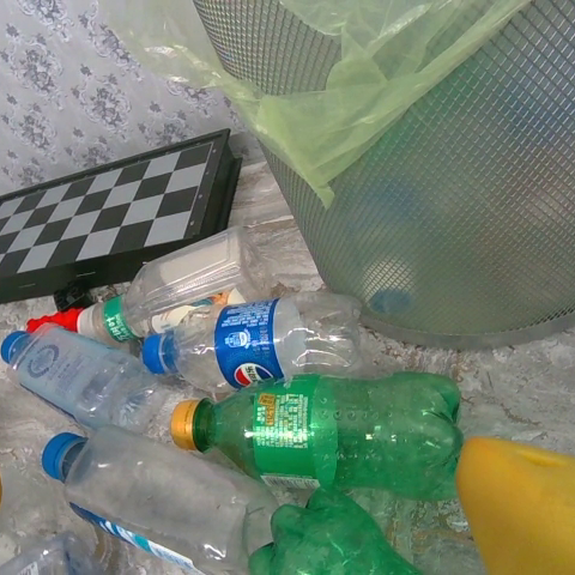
If the arm must stay on the far side of the green bottle seen at (306, 431) from the blue cap seen at (60, 452), which side of the green bottle seen at (306, 431) should it be on, left or right?
1) left
2) right
Answer:
2
Suppose the robot spins its wrist half a turn around the camera's viewing axis. Would the blue cap seen at (60, 452) then appear right or left of the yellow cap seen at (182, 418)?
1) left
2) right
Answer:
2
If a tape measure were stretched from the green bottle seen at (306, 431) to the yellow cap seen at (182, 418), which way would it unroll in the image, right or left?
1) left
2) right
Answer:
1
